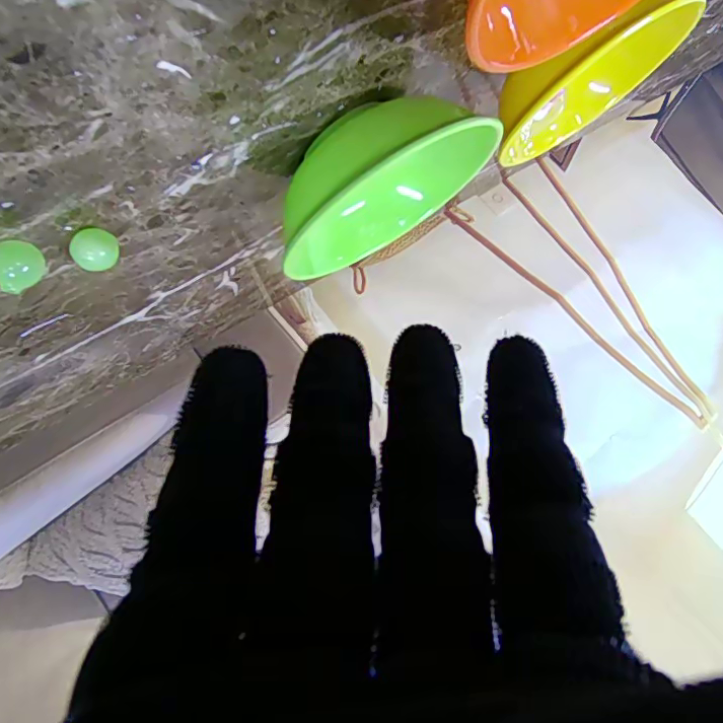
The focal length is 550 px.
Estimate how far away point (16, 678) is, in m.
0.429
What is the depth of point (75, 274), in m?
0.282
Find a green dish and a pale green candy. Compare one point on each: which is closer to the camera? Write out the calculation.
Green dish: at (398, 155), depth ≈ 25.3 cm
Pale green candy: at (14, 262), depth ≈ 22.0 cm
Compare the depths: 22.0 < 25.3
Answer: pale green candy
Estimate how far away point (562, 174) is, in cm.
86.8
